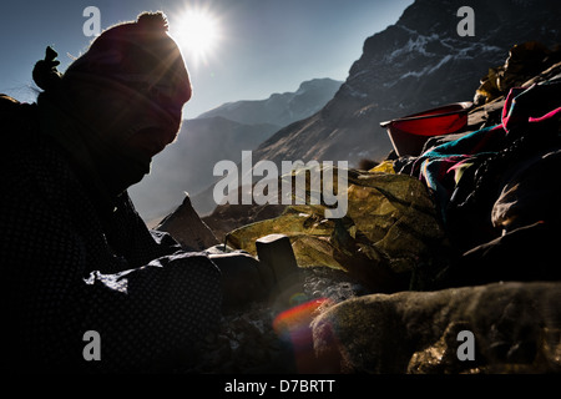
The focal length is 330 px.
Query: What's the distance from my viewpoint to the knit hat seen at (x=116, y=100) (centimetres)? Use a full sentence.
Result: The depth of the knit hat seen at (x=116, y=100) is 57.8 centimetres.
Query: Report the depth value at the red plastic basin seen at (x=426, y=126). [centimetres] Use a full sentence.
Result: The depth of the red plastic basin seen at (x=426, y=126) is 135.7 centimetres.
Query: Compute the real length of the red plastic basin seen at (x=426, y=126). [centimetres] Use a full sentence.
Result: The longest measurement of the red plastic basin seen at (x=426, y=126) is around 36.0 centimetres.
Query: what's the real distance the red plastic basin seen at (x=426, y=126) to the knit hat seen at (x=116, y=100)
[centimetres] Use a full sentence.
Result: The actual distance between the red plastic basin seen at (x=426, y=126) and the knit hat seen at (x=116, y=100) is close to 119.4 centimetres.
